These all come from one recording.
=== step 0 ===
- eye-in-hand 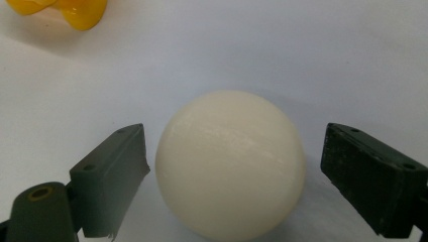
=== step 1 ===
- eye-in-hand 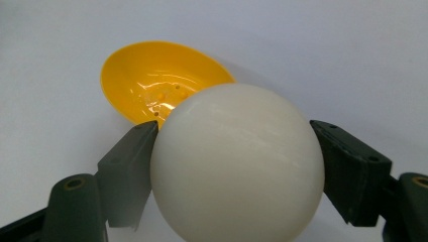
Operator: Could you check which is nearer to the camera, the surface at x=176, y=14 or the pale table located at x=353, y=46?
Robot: pale table located at x=353, y=46
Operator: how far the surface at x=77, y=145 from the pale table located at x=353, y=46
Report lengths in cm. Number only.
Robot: 29.9
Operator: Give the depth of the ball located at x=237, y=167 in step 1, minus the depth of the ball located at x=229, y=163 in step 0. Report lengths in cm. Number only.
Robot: -2.4
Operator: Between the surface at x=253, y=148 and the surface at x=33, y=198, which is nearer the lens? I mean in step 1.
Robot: surface at x=253, y=148
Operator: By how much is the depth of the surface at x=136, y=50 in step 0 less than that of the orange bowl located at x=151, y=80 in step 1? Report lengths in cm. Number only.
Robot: 4.2
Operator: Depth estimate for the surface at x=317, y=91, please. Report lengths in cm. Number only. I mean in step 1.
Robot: 20.5
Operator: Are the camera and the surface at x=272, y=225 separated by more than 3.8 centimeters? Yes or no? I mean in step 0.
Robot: yes
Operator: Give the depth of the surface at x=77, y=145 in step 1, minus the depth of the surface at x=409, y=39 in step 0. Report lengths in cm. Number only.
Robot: 8.6
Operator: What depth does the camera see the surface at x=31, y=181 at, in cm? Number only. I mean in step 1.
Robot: 21.4
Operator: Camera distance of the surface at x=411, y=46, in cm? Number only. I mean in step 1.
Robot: 21.0
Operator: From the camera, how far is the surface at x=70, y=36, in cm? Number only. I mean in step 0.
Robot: 17.2
